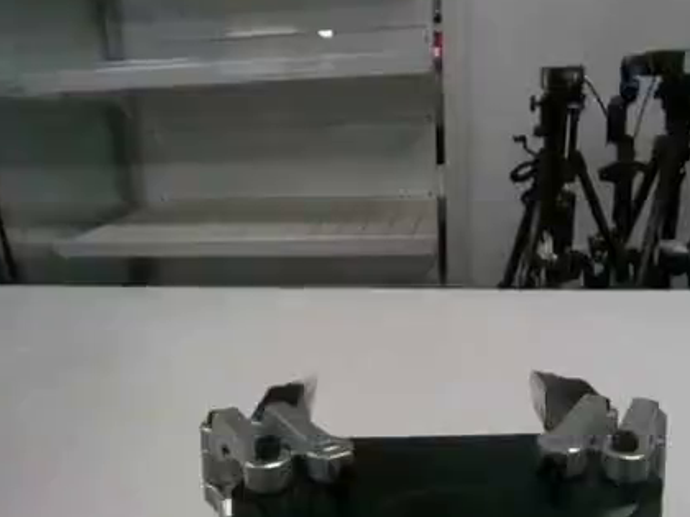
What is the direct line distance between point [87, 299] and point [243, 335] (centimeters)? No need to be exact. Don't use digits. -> twenty-eight centimetres
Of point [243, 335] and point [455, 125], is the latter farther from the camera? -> yep
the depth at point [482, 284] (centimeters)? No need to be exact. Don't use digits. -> one hundred fifty-nine centimetres
